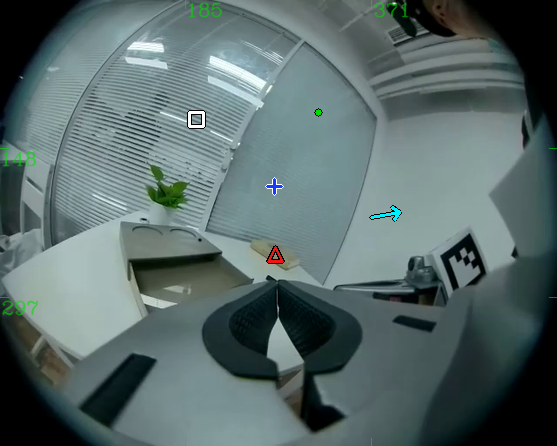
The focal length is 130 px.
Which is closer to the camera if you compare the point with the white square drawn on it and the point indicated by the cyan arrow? The point with the white square drawn on it
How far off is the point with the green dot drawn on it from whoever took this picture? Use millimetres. 744 mm
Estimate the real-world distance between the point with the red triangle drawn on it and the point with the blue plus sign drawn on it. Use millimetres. 379 mm
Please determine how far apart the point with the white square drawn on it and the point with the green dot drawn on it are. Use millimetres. 778 mm
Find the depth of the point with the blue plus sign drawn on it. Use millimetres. 729 mm
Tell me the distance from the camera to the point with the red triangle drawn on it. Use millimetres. 568 mm
